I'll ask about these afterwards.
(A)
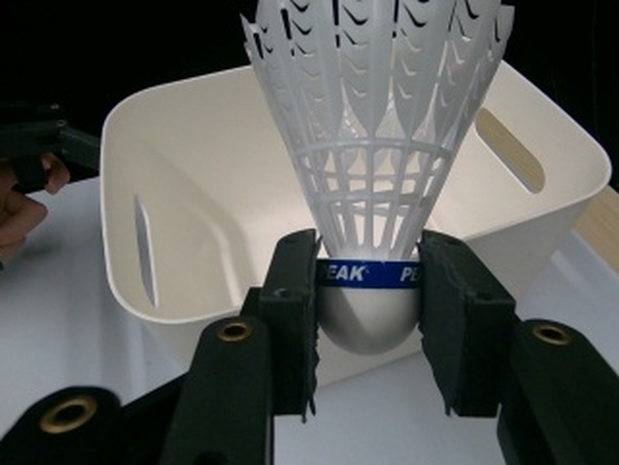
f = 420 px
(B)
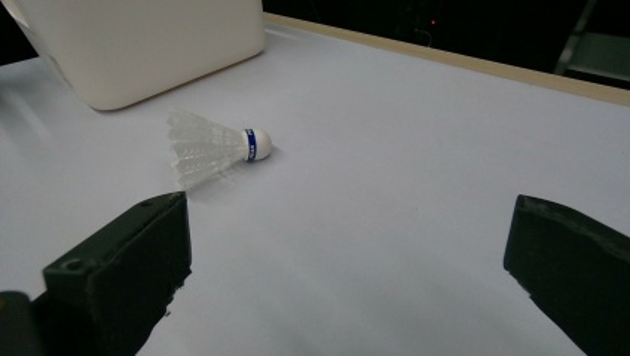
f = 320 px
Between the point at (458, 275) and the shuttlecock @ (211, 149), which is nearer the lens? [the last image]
point at (458, 275)
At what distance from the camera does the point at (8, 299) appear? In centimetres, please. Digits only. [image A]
35.5
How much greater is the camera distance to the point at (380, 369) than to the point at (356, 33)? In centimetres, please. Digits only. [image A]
23.0
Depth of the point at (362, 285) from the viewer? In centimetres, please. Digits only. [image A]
9.0
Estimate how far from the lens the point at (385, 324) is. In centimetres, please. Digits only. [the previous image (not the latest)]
8.9
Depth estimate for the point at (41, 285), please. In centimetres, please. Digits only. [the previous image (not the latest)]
36.2
